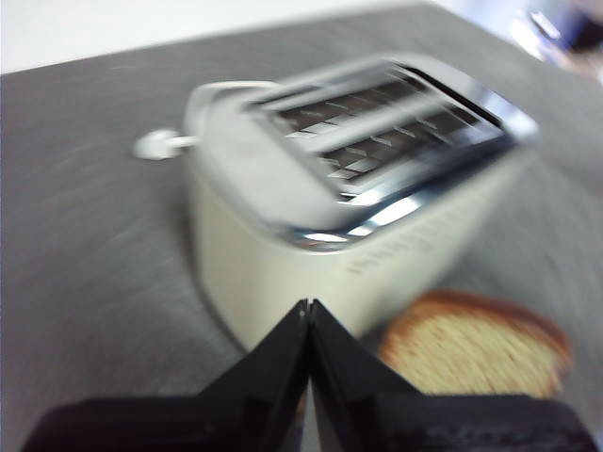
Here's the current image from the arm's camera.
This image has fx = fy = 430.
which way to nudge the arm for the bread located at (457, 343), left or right Should be right.
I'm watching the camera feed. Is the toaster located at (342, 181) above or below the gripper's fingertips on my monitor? In the photo, the toaster located at (342, 181) is above the gripper's fingertips.
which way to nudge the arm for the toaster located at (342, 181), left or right Should be right.
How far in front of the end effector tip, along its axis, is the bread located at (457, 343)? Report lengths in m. Roughly 0.125 meters.
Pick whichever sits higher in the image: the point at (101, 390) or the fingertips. The fingertips are higher in the image.
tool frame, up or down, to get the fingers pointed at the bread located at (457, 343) The gripper should go down.
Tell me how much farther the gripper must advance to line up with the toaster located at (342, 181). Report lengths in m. Still 0.131 meters.
